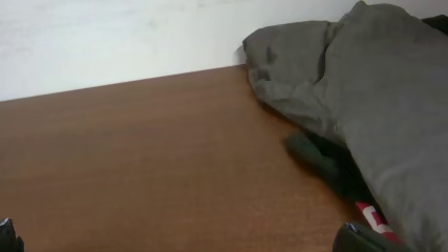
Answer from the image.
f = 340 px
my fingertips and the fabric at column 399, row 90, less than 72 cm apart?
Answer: yes
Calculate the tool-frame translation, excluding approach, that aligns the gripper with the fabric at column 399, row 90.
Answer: right: 23.6 cm, down: 5.7 cm
